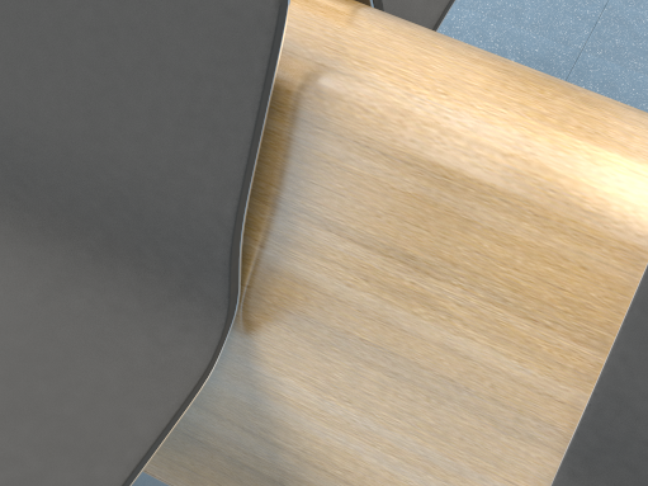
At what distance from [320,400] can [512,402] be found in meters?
0.28

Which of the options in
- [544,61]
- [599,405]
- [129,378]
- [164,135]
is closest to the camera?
[599,405]

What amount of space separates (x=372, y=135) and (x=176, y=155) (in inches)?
9.7

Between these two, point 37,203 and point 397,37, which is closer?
point 397,37

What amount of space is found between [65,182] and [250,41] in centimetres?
38

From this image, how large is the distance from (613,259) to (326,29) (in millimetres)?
438

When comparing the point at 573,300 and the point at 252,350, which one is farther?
the point at 252,350

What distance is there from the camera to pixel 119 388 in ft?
4.98

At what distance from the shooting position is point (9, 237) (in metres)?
1.63

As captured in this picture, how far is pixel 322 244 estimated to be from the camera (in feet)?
4.76

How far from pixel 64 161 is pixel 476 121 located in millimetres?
548

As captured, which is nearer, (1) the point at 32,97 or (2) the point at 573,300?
(2) the point at 573,300

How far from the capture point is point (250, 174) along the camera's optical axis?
1.38 meters

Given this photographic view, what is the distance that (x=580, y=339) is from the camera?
1.35m

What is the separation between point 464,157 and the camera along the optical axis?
1306 millimetres

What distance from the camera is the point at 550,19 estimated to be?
2.54 m

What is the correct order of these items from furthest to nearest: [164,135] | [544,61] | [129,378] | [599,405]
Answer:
[544,61], [129,378], [164,135], [599,405]

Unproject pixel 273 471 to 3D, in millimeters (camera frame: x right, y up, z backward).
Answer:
(-74, -333, -1689)

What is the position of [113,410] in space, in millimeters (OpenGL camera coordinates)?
(-273, -216, -1495)

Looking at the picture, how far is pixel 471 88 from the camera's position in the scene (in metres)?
1.32

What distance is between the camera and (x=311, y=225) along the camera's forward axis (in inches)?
56.8

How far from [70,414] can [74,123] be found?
1.23ft

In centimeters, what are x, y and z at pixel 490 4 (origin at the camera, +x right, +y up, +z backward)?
(39, 55, -257)
